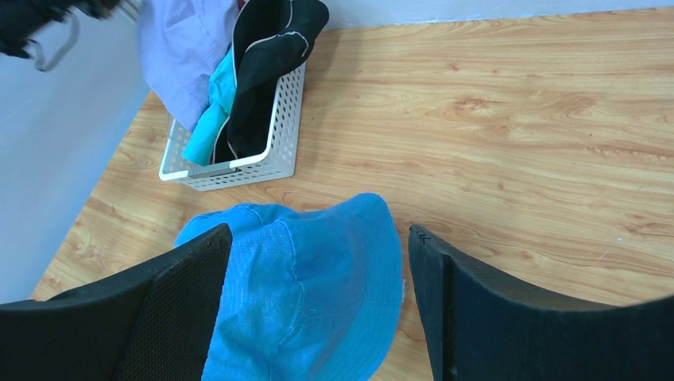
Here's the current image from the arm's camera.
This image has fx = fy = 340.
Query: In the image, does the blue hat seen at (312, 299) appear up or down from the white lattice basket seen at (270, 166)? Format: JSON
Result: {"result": "down"}
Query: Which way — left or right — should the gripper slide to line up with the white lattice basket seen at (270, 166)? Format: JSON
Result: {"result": "left"}
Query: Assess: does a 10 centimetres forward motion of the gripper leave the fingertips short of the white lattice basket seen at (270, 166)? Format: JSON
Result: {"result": true}
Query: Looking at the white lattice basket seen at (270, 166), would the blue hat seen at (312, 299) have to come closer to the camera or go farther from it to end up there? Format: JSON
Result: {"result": "farther"}
